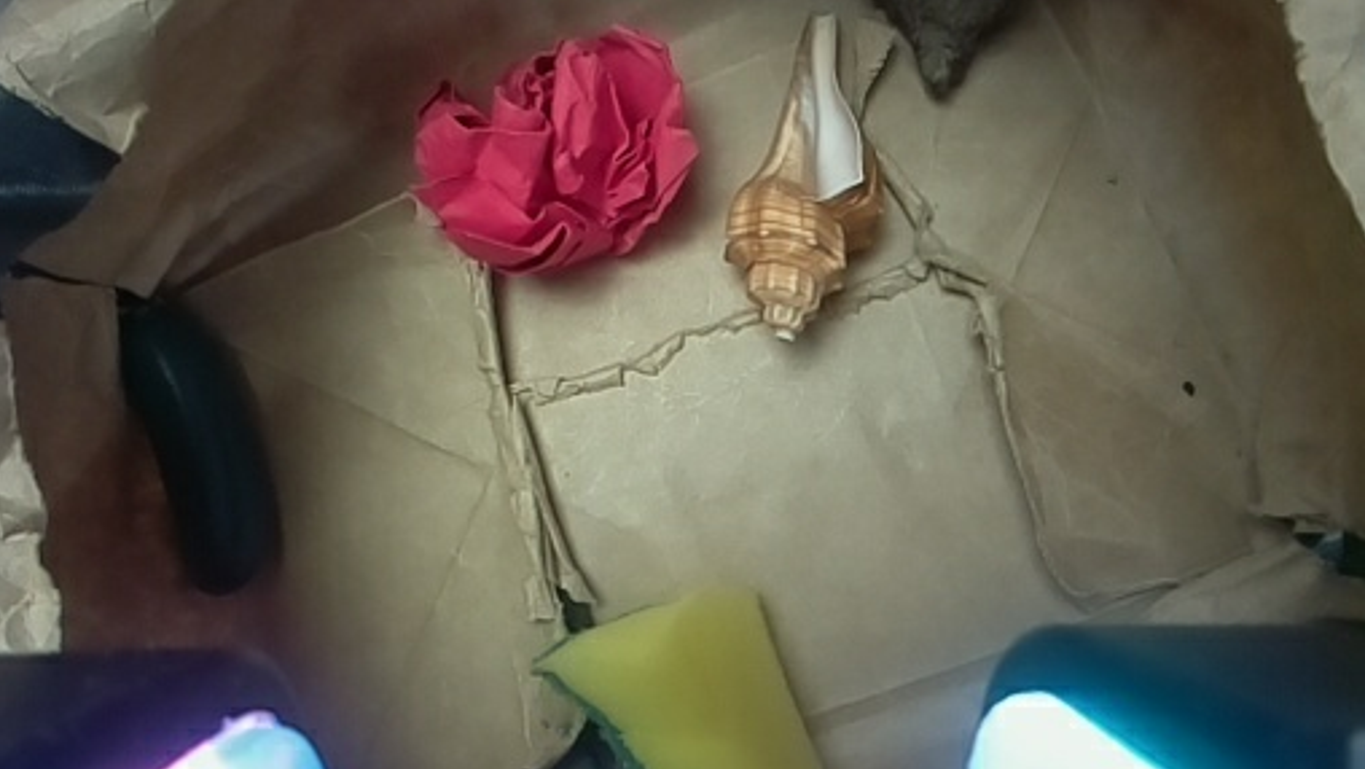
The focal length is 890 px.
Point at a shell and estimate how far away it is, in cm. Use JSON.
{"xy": [807, 211], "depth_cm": 18.1}
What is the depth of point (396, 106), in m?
0.219
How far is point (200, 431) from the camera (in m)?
0.210
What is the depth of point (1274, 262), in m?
0.184
